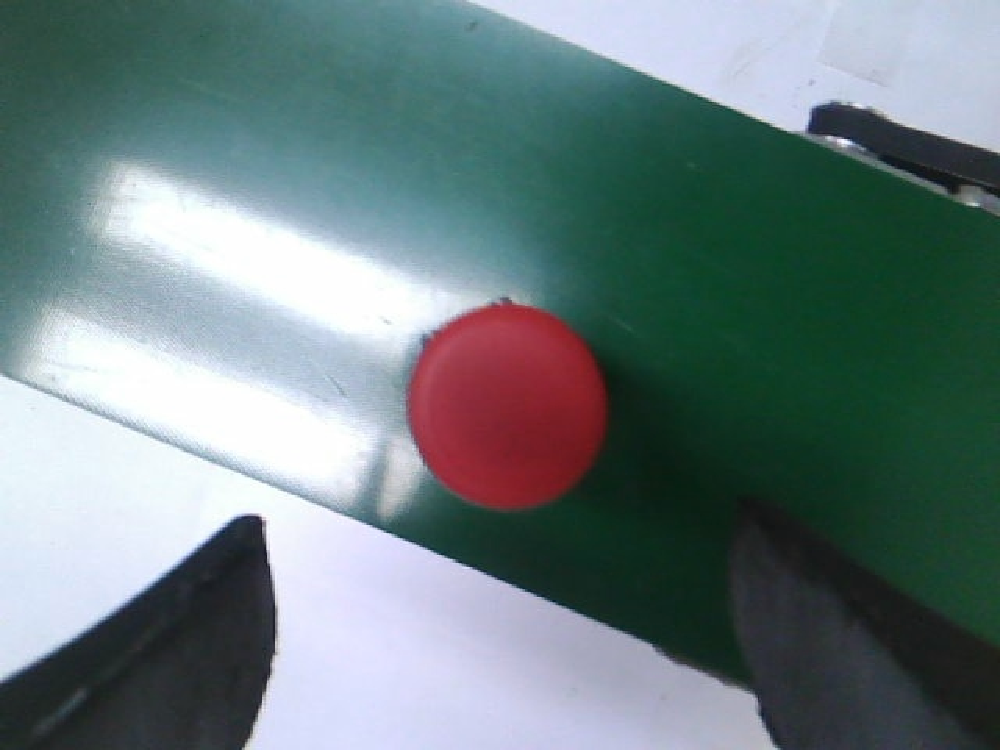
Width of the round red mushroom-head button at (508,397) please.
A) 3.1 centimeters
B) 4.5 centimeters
B

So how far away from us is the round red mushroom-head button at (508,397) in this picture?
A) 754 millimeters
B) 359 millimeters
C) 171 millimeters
C

